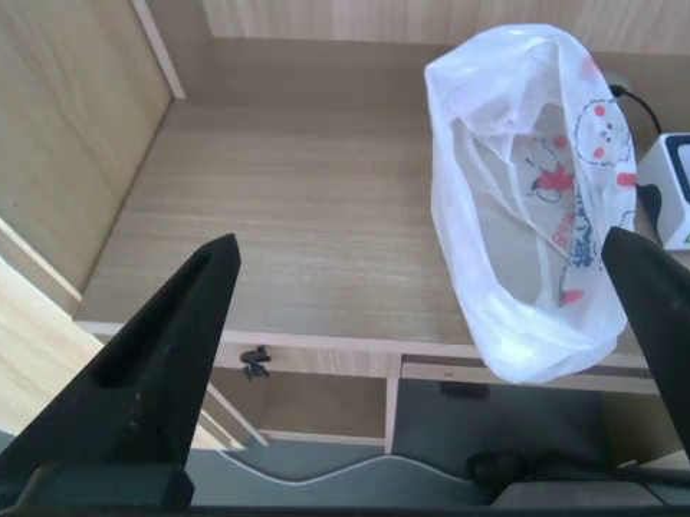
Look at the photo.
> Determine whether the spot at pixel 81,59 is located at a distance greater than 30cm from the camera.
Yes
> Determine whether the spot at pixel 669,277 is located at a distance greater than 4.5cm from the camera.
Yes
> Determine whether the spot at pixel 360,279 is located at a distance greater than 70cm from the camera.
No
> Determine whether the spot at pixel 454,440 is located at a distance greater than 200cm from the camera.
No
